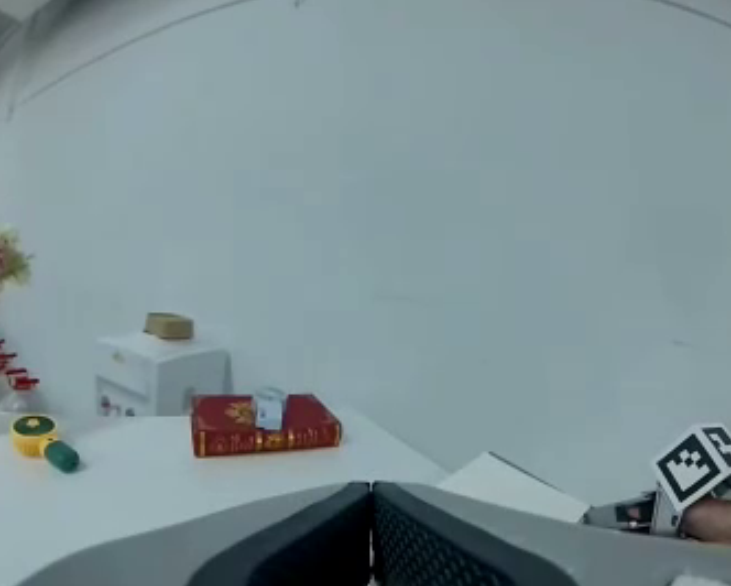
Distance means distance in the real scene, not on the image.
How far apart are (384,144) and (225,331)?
30.18 inches

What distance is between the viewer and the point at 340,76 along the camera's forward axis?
966 millimetres

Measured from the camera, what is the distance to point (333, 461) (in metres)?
0.571

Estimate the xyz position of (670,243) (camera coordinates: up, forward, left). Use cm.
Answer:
(14.3, 69.6, -80.9)

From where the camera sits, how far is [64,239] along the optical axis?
138.6cm

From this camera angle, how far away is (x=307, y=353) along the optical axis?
963 mm

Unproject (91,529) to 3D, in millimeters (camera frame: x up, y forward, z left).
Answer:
(-280, 278, 334)

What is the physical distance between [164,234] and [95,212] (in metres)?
0.543

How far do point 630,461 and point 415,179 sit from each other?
3.256 ft

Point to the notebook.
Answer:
(496, 485)

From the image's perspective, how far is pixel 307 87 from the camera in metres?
0.996

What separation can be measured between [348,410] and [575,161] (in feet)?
2.955

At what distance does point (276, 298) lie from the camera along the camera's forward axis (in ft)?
3.272

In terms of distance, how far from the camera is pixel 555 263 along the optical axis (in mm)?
784

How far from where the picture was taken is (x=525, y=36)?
81.0 cm

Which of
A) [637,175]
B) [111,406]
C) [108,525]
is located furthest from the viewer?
[111,406]

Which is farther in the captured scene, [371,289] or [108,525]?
[371,289]

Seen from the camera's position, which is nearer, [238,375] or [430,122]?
[430,122]
